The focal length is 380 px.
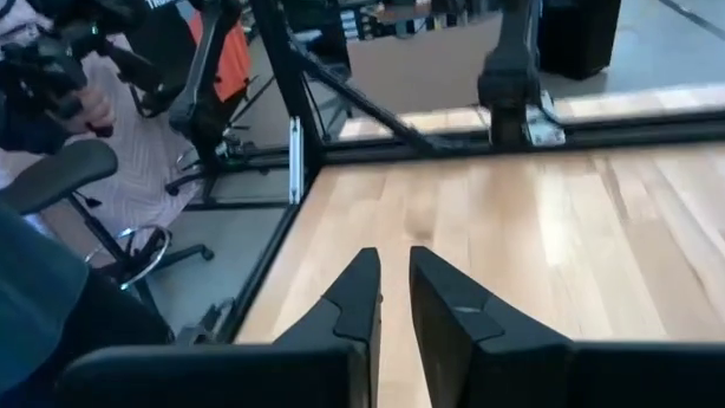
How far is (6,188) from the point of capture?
149.1 centimetres

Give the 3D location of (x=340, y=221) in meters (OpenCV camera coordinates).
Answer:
(-0.036, 0.029, 0.623)

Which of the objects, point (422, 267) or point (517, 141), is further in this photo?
point (517, 141)

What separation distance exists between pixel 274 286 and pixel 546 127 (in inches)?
20.19

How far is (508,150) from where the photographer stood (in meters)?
0.665

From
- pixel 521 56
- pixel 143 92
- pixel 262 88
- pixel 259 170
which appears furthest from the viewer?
pixel 262 88

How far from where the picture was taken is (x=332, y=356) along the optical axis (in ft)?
0.115

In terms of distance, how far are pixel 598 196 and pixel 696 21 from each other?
3412 millimetres

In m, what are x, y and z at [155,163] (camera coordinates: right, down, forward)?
(-1.349, -0.261, 2.465)

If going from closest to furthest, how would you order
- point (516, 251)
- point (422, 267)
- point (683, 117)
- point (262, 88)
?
point (422, 267), point (516, 251), point (683, 117), point (262, 88)

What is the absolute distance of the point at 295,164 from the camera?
2.290 ft

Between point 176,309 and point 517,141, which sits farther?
point 176,309

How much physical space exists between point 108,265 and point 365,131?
62.76 inches

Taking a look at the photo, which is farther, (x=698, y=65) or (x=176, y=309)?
(x=698, y=65)

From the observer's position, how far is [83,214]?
163.8 centimetres

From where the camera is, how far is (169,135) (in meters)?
2.576

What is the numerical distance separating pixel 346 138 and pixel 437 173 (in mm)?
227

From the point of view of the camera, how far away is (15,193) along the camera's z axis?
4.707 feet

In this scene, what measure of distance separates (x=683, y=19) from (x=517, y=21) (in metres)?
3.382

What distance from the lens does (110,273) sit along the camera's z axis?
1732mm

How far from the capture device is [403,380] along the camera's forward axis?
1.289ft

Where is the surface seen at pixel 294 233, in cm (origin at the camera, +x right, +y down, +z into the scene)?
(-11.1, 4.8, 62.4)

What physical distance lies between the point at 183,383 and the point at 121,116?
8.569ft
